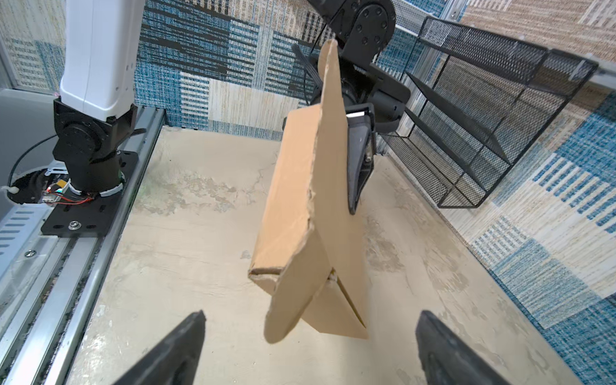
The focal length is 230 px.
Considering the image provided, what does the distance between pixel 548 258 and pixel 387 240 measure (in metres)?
0.314

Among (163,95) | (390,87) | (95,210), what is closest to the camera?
(390,87)

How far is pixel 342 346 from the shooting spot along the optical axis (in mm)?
320

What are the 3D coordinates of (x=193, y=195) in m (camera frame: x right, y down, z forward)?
(-0.217, 0.006, 0.445)

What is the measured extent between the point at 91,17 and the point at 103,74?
53mm

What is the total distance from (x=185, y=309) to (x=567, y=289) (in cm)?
66.3

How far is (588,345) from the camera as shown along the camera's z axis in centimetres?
40.8

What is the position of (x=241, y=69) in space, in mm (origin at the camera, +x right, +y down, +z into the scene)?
(-179, -310, 634)

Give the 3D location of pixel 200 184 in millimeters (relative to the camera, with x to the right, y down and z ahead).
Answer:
(-216, -15, 474)

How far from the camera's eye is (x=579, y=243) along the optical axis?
1.407 ft

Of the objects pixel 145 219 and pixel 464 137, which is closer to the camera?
pixel 145 219

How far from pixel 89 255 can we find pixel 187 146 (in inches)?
11.62

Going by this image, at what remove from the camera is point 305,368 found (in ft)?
0.947

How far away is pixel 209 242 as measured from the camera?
0.381 metres

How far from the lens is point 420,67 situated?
746mm

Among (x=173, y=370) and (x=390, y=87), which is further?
(x=390, y=87)

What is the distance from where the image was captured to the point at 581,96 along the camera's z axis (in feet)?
1.424

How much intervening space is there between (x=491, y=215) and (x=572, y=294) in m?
0.188

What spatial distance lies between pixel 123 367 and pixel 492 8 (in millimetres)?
947

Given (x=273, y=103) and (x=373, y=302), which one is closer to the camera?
(x=373, y=302)

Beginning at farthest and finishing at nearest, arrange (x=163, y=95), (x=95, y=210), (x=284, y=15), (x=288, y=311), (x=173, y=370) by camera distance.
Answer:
(x=163, y=95) > (x=284, y=15) > (x=95, y=210) > (x=288, y=311) > (x=173, y=370)

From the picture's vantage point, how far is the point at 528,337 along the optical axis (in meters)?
0.422

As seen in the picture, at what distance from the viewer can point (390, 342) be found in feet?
1.128
